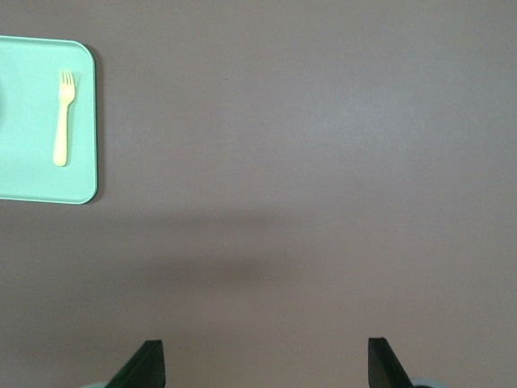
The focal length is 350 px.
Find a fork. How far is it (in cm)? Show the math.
Position in the image: (62, 116)
Edge pixels: (60, 166), (68, 71)
Span in pixels = √((68 − 60)² + (166 − 71)²) = 95 px
True span ≈ 15.7 cm
Distance from the camera = focal length × true span / span in pixels = 350 × 15.7 / 95 = 57.8 cm
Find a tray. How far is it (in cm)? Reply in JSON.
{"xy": [27, 107], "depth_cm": 57.8}
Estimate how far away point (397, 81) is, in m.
0.55
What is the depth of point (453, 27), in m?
0.54
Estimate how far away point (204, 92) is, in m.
0.57
